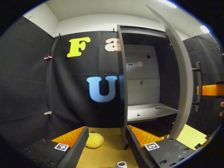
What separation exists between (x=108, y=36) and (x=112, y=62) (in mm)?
435

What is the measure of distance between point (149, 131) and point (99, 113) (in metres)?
0.56

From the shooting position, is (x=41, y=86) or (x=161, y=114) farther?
(x=41, y=86)

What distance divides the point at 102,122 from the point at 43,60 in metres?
1.07

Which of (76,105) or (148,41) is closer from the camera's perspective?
(148,41)

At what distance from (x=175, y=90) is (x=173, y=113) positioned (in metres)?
0.17

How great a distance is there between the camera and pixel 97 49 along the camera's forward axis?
87.7 centimetres

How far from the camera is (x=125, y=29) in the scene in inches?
16.37

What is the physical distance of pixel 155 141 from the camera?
76 mm

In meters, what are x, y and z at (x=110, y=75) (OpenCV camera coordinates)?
(-0.012, -0.104, 0.872)

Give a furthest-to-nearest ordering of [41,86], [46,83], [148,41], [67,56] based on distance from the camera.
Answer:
[67,56], [46,83], [41,86], [148,41]

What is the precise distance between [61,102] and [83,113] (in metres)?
0.30

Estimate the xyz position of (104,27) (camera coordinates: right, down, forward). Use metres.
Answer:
(-0.093, -0.907, 0.911)

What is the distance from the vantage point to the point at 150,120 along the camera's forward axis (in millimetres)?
654

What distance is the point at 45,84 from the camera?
0.71m

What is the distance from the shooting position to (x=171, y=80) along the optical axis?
0.49 metres

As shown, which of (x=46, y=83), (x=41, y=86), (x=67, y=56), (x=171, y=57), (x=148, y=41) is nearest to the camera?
(x=171, y=57)

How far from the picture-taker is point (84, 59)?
85.2 centimetres

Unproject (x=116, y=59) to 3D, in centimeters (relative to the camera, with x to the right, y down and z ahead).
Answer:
(5.6, -31.5, 89.2)

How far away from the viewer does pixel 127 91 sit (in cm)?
38.4

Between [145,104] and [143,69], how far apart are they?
0.35m

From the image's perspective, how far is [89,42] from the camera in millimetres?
870

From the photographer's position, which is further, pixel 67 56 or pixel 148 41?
pixel 67 56
